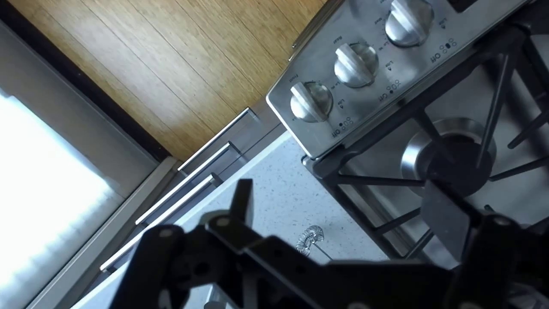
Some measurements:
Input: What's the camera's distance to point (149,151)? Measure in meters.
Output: 1.495 meters
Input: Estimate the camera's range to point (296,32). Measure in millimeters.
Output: 1258 millimeters
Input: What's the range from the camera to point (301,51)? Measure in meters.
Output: 0.392 meters
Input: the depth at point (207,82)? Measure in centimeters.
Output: 135.6 centimeters
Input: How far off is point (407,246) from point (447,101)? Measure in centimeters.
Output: 22.3 centimeters
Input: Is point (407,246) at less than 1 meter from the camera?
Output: yes
